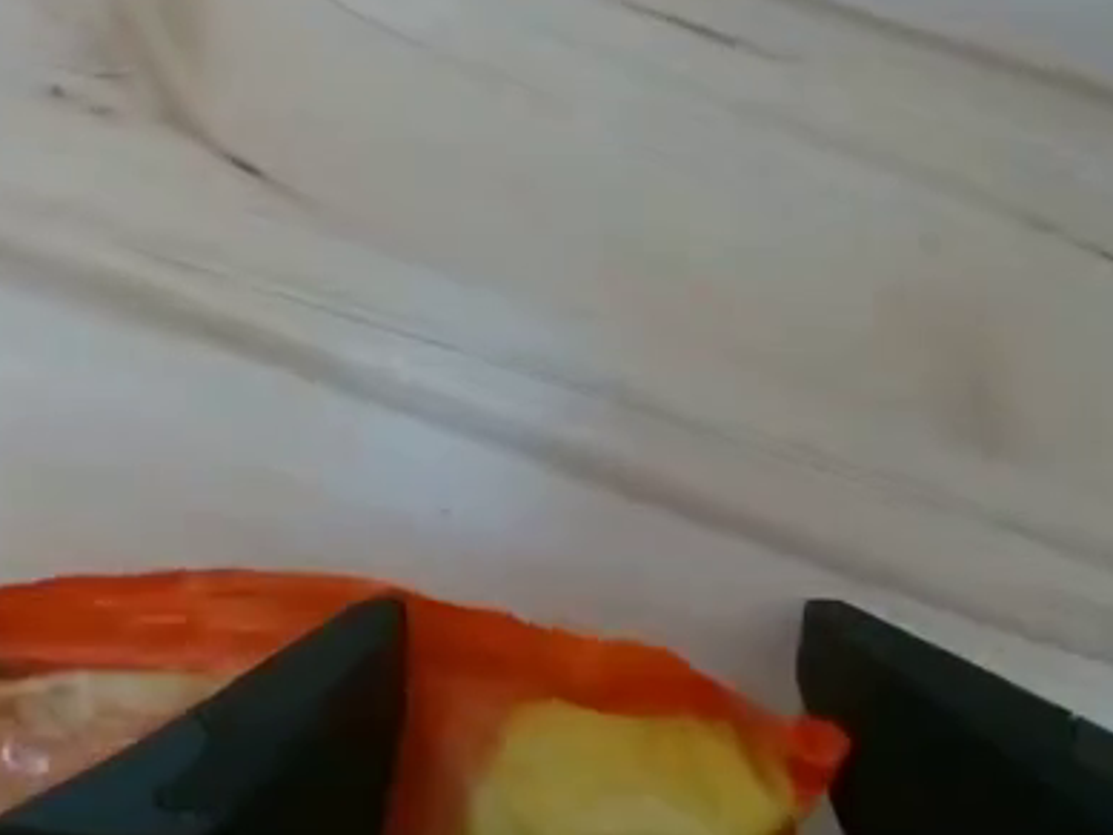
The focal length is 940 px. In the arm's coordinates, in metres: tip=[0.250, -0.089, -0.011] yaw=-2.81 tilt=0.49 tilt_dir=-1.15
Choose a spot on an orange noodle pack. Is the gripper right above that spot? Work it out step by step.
Orange noodle pack: pixel (605, 790)
Going straight down, the gripper lands at: (605, 645)
Offset right in the picture ≈ -0.002 m
Offset up in the picture ≈ -0.011 m
Picture right, in the arm's axes = (cos(yaw), sin(yaw)) = (cos(-2.81), sin(-2.81)) = (-0.946, -0.326)
Picture up, in the arm's axes = (-sin(yaw), cos(yaw)) = (0.326, -0.946)
Move = offset right · picture right + offset up · picture up = -0.002 · (-0.946, -0.326) + (-0.011) · (0.326, -0.946) = (-0.002, 0.011) m
New position = tip + move = (0.250, -0.089) + (-0.002, 0.011) = (0.248, -0.078) m
Distance to move = √((-0.002)² + 0.011²) = 0.011 m
Lined up (within 0.02 m)? 0.011 < 0.02, so yes
